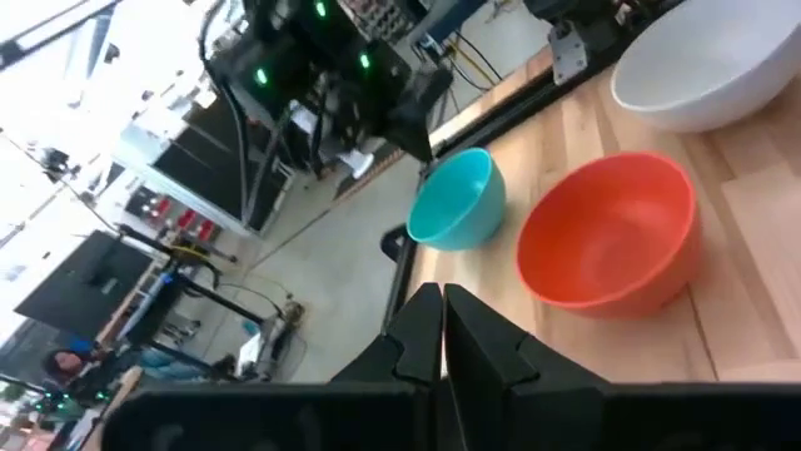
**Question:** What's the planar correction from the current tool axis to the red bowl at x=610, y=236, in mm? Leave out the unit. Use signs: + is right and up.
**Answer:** 184, -81

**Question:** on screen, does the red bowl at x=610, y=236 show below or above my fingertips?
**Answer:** above

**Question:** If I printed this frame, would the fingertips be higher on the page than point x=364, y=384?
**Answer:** yes

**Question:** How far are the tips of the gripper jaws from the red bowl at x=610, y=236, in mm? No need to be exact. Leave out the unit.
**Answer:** 330

